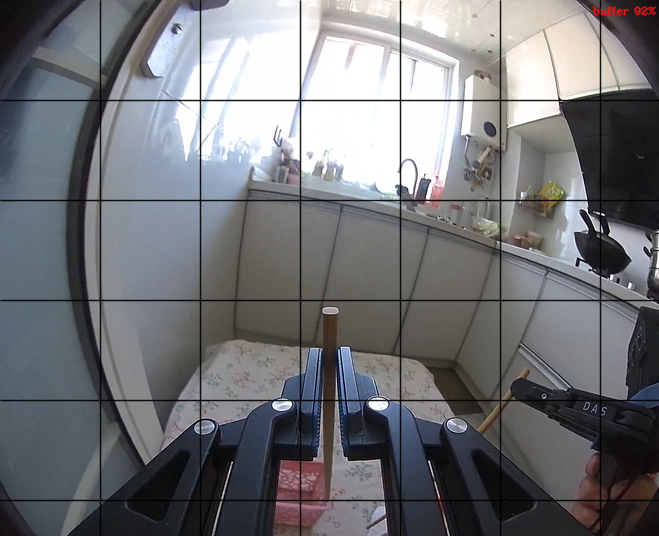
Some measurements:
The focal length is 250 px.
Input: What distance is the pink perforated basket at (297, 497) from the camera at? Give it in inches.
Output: 11.4
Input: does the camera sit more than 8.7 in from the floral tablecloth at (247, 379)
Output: Yes
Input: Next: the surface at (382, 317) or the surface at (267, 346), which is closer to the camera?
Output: surface at (267, 346)
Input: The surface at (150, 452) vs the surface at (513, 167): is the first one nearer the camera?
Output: Yes
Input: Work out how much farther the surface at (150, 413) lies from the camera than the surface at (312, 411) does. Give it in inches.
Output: 7.6
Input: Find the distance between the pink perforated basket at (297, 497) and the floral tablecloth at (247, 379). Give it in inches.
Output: 12.1
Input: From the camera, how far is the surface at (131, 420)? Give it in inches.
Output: 8.5
